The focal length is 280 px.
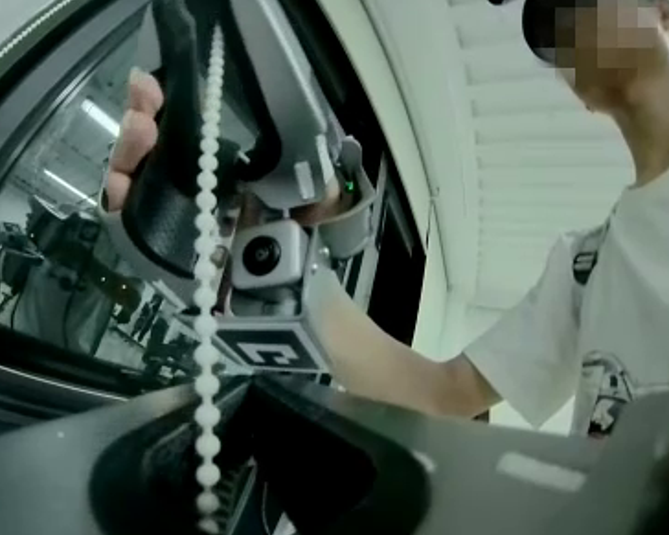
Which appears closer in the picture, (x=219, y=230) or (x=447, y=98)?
(x=219, y=230)

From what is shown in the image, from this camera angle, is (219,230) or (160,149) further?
(219,230)

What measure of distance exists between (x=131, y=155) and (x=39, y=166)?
247mm

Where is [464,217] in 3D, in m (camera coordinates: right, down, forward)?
(1.003, -0.360, 2.127)

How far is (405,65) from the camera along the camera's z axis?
3.720ft

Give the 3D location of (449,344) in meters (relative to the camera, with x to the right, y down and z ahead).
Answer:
(1.194, 0.789, 2.884)

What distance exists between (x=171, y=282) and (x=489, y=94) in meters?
1.885

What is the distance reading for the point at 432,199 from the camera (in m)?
1.883

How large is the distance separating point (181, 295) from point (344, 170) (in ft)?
0.379

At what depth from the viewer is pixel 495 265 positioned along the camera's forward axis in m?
2.913

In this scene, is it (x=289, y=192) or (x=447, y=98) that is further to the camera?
(x=447, y=98)

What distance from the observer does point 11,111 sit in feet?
0.381

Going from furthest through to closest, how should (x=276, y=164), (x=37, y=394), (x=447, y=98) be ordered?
(x=447, y=98) → (x=37, y=394) → (x=276, y=164)

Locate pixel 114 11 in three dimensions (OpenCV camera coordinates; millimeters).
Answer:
(-238, -308, 177)

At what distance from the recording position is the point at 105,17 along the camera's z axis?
170mm

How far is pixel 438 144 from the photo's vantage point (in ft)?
5.007

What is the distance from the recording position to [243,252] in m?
0.115

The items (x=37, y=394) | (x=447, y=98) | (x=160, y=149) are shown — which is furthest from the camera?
(x=447, y=98)

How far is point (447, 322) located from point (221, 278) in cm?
318.1

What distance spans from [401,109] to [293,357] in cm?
137.8

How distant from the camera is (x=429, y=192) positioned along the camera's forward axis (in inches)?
69.53

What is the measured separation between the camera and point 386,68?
1.059 meters

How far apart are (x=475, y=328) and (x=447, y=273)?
971 mm
